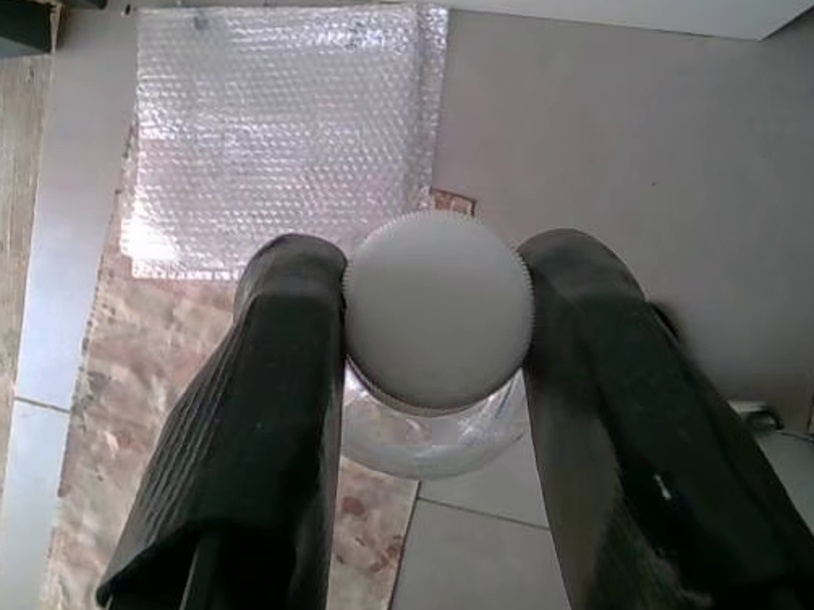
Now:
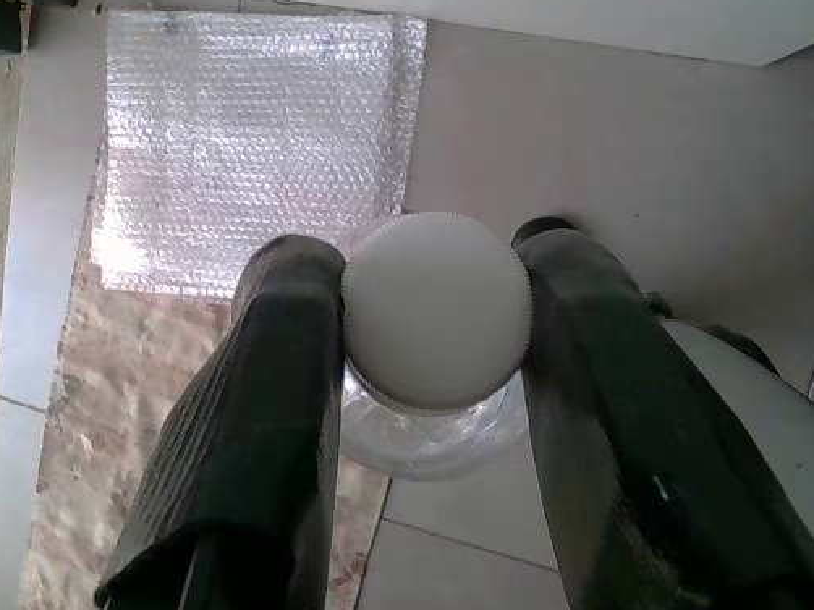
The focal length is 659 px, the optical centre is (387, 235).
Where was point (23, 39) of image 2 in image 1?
[52, 40]
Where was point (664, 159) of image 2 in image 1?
[676, 129]
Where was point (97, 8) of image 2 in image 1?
[126, 9]
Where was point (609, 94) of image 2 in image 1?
[621, 71]
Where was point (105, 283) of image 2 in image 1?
[136, 273]
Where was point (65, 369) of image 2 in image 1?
[90, 366]
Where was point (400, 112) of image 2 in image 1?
[425, 95]
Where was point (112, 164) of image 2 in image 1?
[143, 155]
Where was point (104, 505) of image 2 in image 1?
[129, 506]
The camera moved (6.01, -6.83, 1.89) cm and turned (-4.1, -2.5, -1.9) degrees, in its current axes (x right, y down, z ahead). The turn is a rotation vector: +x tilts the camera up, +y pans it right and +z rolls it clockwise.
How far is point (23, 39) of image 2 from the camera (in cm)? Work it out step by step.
Match in image 1: (52, 40)
Lens distortion: small
With the camera's turn undone = (52, 40) rotated by (4.1, 2.5, 1.9) degrees = (87, -18)
Disparity in x = 87 - 23 = 64 px
Pixels from centre = 87 - 387 = -300 px
Depth = (focal length * move right - pixels from centre * move ahead) / disparity = (659 * 6.01 - (-300) * 1.89) / 64 = (3960.59 - (-567)) / 64 = 4527.59 / 64 = 70.7 cm
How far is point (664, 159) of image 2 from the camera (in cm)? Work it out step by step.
Match in image 1: (676, 129)
Lens distortion: small
With the camera's turn undone = (676, 129) rotated by (4.1, 2.5, 1.9) degrees = (720, 88)
Disparity in y = 88 - 159 = -71 px
Pixels from centre = 88 - 235 = -147 px
Depth = (focal length * move down - pixels from centre * move ahead) / disparity = (659 * (-6.83) - (-147) * 1.89) / (-71) = (-4500.97 - (-277.83)) / (-71) = -4223.14 / (-71) = 59.5 cm
